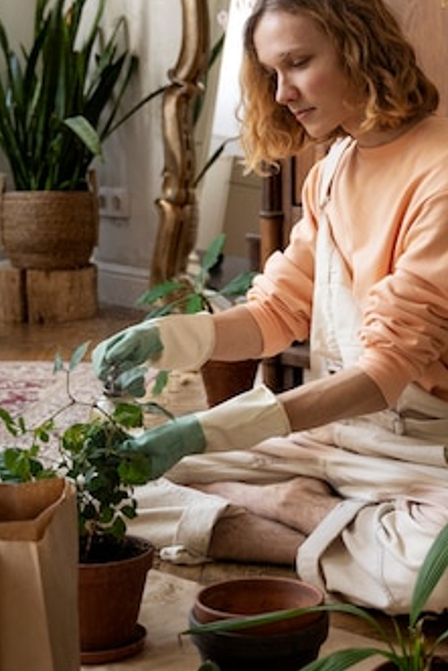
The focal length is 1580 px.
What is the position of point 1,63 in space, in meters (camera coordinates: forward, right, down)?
(5.49, -0.77, -0.94)

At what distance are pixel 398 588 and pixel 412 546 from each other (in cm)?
6

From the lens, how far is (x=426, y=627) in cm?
228

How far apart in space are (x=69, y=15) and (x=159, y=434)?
3.23 metres

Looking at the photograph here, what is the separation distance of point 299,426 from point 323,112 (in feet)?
1.63

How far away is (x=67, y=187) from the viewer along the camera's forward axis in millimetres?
5112

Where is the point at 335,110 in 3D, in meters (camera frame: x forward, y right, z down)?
(2.39, 0.17, -0.34)

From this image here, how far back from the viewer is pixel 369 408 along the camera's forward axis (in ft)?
7.46

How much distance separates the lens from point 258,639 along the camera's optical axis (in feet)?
5.60

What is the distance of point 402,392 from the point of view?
2.40m

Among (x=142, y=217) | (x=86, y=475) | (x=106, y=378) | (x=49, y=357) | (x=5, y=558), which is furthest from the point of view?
(x=142, y=217)

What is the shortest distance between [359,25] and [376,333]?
0.47 m

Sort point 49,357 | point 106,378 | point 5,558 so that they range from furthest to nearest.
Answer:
1. point 49,357
2. point 106,378
3. point 5,558

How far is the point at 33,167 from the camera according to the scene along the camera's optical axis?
5068 millimetres

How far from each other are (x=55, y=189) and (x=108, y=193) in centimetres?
52

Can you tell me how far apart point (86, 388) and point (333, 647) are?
2.03m

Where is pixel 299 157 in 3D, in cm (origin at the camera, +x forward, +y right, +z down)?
(374, 18, -42)

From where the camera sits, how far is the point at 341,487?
252cm

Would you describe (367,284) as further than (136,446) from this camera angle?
Yes

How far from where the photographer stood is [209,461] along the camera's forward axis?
2.68 meters

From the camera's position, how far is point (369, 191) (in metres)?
2.48

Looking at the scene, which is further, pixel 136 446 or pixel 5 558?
pixel 136 446
